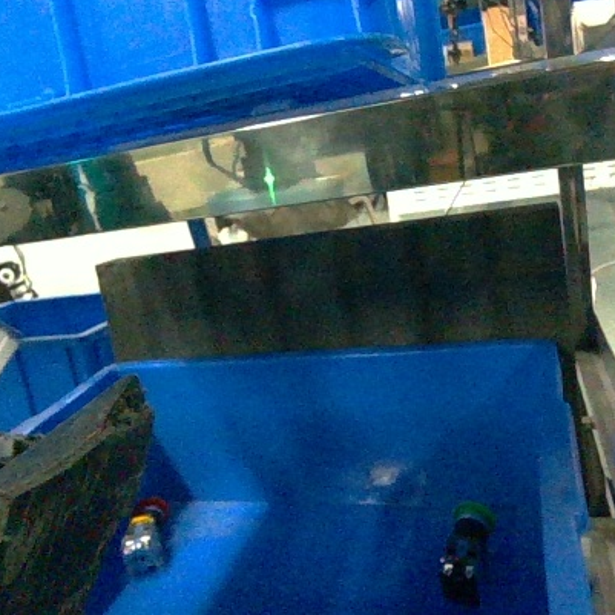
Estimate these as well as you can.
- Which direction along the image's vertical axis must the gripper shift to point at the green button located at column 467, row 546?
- Down.
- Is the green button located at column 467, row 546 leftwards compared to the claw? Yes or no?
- No.
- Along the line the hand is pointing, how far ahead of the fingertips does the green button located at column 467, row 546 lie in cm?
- Approx. 23.2 centimetres.
